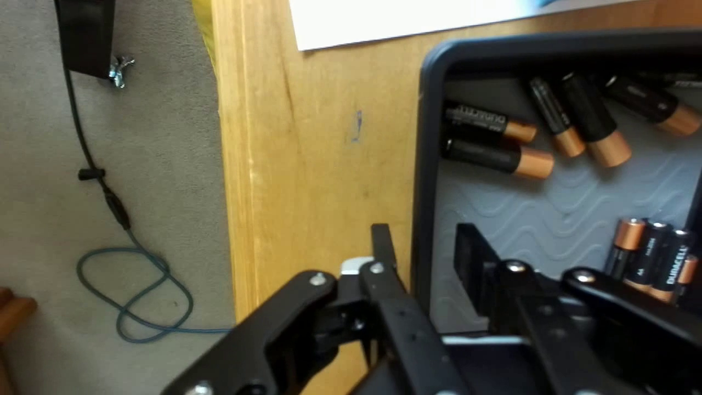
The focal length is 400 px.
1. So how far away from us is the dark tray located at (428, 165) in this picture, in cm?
The depth is 14.4 cm.
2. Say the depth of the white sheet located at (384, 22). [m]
Maybe 0.167 m.
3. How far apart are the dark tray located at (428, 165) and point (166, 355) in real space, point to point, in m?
It's about 1.293 m.
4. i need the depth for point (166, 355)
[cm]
The depth is 119.6 cm.
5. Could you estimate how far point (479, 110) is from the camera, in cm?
Close to 17.6 cm.
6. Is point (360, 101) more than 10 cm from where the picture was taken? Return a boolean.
true
